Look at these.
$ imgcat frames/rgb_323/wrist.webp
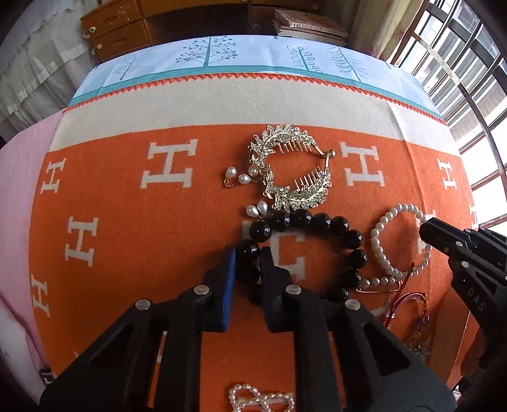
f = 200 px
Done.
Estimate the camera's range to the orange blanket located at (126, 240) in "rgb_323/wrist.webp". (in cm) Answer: 13.2
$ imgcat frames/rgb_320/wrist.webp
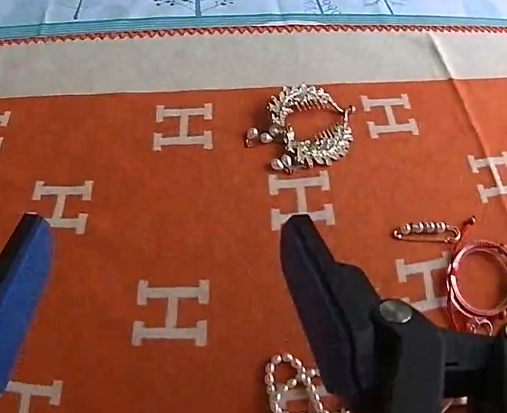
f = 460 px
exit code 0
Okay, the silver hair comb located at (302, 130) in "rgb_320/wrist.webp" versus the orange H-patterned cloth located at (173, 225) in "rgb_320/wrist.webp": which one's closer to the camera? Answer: orange H-patterned cloth
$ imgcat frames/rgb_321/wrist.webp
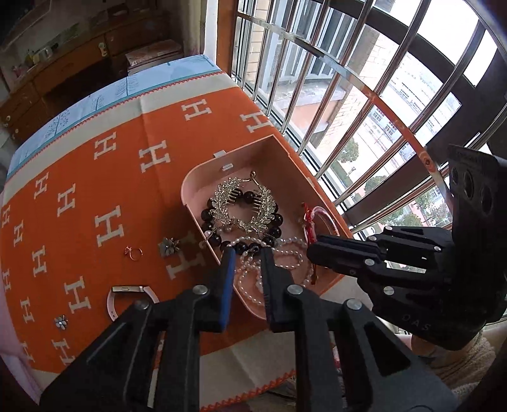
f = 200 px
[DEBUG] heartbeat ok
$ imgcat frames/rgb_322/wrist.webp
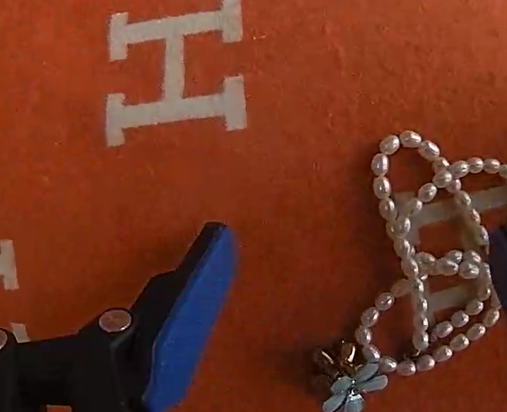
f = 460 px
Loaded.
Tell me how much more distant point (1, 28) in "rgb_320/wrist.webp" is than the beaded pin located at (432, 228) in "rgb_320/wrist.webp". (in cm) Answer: 7.5
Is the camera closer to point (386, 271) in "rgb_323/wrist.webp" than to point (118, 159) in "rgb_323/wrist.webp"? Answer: Yes
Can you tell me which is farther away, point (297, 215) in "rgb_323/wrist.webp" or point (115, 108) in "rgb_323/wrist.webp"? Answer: point (115, 108) in "rgb_323/wrist.webp"
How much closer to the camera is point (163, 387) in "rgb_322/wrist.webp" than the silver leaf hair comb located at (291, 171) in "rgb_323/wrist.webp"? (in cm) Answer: 7.3
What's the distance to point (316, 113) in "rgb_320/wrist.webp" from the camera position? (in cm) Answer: 37.3
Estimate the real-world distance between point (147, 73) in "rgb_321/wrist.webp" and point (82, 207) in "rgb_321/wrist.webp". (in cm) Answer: 36.3
